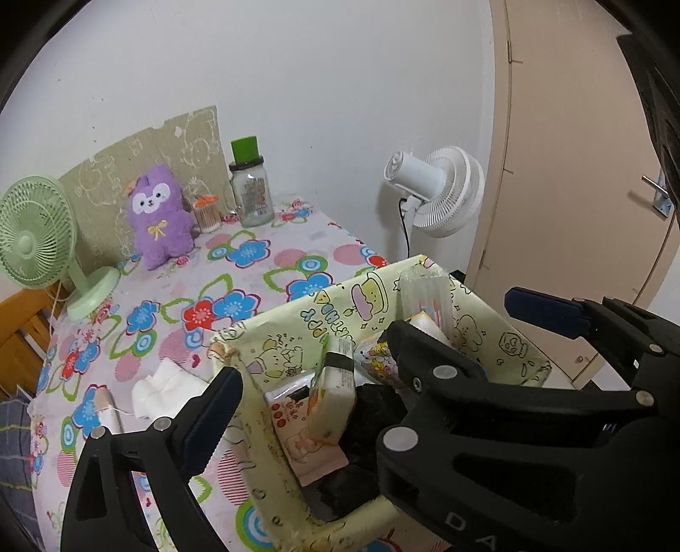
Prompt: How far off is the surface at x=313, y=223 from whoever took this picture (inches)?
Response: Around 19.8 inches.

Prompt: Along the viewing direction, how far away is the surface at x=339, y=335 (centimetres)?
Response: Around 22.4 centimetres.

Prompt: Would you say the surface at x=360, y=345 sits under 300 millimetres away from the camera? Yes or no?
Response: Yes.

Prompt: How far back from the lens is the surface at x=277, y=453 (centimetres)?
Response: Around 15.6 centimetres.

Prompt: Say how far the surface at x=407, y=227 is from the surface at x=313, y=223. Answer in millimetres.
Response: Around 342 millimetres.

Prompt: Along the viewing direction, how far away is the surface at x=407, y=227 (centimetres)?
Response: Around 73.2 centimetres.

